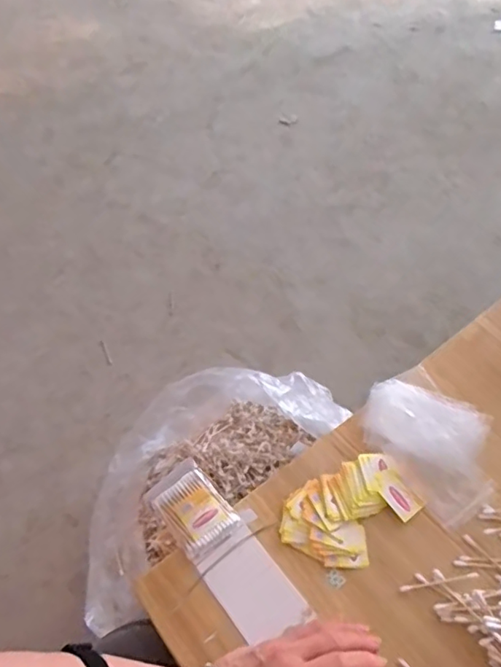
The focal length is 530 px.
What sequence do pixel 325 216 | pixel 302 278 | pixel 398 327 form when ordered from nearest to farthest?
pixel 398 327 < pixel 302 278 < pixel 325 216

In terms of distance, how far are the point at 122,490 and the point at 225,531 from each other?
1.500ft

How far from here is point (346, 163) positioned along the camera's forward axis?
1.801 metres

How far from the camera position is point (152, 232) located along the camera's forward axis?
1549 millimetres

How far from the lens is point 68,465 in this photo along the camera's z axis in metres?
1.085

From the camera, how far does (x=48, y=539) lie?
3.264 feet

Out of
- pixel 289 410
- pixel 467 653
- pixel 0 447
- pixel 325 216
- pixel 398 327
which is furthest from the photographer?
pixel 325 216

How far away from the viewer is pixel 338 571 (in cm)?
48.2

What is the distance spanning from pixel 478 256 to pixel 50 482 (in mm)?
1141

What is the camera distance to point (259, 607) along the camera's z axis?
46.6 centimetres

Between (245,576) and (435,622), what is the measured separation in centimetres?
16.8

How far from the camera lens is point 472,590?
0.463 m

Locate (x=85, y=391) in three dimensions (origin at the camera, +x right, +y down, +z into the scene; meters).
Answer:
(-0.373, 0.131, 1.183)

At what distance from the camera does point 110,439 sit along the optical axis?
1121mm

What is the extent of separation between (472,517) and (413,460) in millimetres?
73

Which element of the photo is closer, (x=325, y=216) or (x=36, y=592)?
(x=36, y=592)

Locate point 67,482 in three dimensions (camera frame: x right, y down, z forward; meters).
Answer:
(-0.376, 0.307, 1.064)

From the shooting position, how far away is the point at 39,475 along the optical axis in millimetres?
1067

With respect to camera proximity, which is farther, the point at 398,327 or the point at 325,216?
the point at 325,216

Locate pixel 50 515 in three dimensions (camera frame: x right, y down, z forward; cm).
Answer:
(-39.5, 36.1, 102.1)

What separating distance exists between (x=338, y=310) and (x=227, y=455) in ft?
1.843

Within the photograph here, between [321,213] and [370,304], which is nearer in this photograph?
[370,304]

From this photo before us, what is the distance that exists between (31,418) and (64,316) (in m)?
0.317
